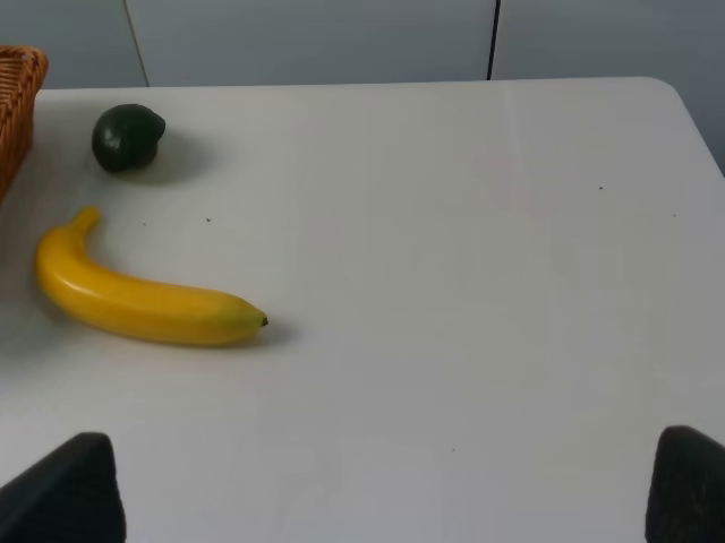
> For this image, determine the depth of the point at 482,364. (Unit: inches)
17.4 in
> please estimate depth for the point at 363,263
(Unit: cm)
49.8 cm
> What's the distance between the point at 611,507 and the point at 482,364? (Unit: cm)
11.0 cm
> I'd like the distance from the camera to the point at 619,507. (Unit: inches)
15.0 in
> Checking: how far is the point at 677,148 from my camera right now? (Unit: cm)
58.4 cm
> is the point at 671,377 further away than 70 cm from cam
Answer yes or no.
No
